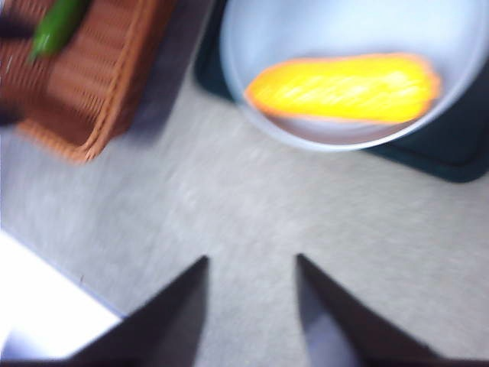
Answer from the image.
Input: Is it a move to the right to line the TCP up with the corn?
A. Yes
B. No
Output: A.
Input: Is it a move to the right to line the TCP up with the green vegetable?
A. No
B. Yes
Output: A.
Input: wrist view, how much up or down to line the jaws with the green vegetable?
A. up 9 cm
B. down 9 cm
Output: A.
Input: Suppose you drive the end effector forward by 16 cm. Would you still come up short of the green vegetable?
A. Yes
B. No
Output: A.
Input: Along the hand's up/down axis, how far is the corn from the gripper's pointing line?
A. up 5 cm
B. down 5 cm
Output: A.
Input: Along the approach direction, how far is the corn past the fingertips?
A. 15 cm
B. 31 cm
C. 65 cm
Output: A.
